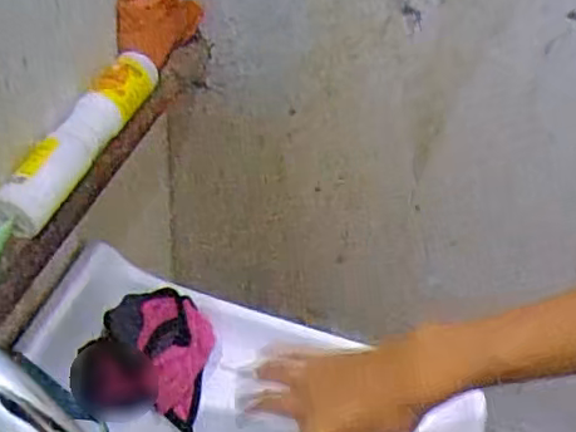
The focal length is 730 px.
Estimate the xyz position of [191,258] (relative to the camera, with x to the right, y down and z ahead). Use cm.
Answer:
(-13.1, 5.7, 98.9)

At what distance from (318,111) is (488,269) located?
0.837 feet

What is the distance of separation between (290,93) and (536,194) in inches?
10.37

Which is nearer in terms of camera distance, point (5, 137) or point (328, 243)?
point (5, 137)

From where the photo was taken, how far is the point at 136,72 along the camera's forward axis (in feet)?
2.10

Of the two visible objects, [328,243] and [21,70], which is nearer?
[21,70]

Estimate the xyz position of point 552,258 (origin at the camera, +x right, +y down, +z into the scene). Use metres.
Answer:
(0.277, 0.044, 0.779)

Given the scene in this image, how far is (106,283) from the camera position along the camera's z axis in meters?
0.69

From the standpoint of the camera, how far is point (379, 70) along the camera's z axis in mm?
712

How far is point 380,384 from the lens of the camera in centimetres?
48.9

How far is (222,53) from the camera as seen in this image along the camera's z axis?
736mm

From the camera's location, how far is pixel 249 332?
2.233ft

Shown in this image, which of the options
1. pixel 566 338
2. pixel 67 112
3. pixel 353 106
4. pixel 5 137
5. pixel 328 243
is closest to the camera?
pixel 566 338

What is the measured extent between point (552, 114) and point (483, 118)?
0.06 metres

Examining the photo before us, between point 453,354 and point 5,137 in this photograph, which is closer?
point 453,354

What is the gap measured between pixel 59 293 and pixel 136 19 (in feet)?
0.86

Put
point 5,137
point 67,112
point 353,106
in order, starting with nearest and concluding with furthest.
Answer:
point 5,137, point 67,112, point 353,106

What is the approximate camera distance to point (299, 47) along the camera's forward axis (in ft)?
2.35

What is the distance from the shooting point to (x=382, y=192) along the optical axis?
33.42 inches

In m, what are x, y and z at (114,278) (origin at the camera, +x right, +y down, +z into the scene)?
(-0.166, 0.059, 0.694)

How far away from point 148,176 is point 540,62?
0.48 metres

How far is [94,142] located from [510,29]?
36.5 cm

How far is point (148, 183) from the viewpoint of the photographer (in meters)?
0.92
